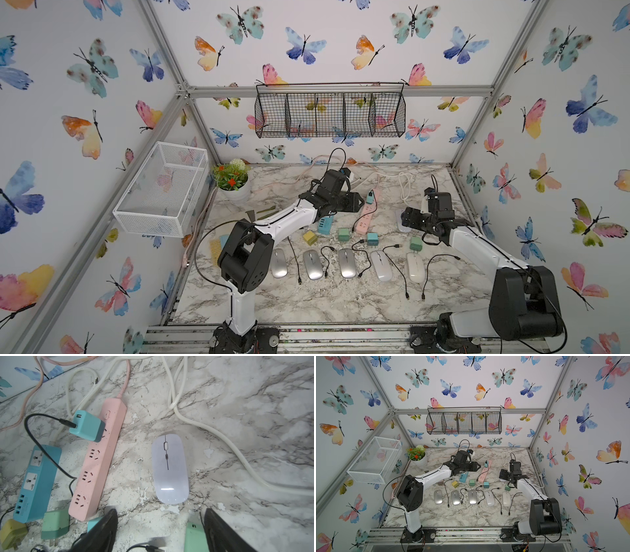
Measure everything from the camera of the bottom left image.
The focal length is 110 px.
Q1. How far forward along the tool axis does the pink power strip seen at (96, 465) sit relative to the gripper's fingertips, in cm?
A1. 11.3 cm more.

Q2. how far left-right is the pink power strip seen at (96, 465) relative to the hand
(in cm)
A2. For the pink power strip seen at (96, 465): 11.7 cm to the left.

